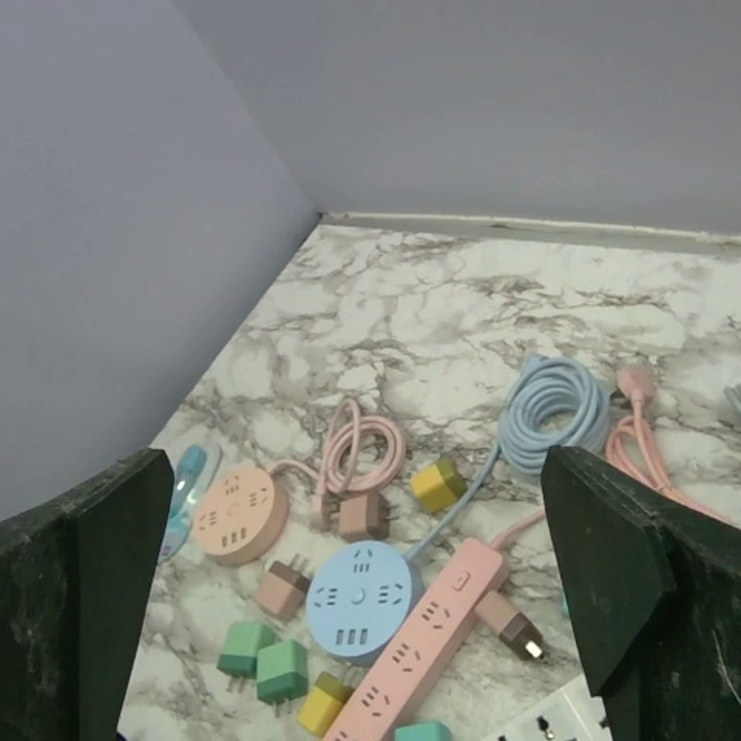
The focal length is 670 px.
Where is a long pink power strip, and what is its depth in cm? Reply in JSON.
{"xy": [414, 659], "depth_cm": 55.3}
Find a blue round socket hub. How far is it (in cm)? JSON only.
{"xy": [363, 595], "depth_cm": 60.8}
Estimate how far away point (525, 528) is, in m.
0.61
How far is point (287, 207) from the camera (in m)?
1.09
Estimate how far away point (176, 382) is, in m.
0.99
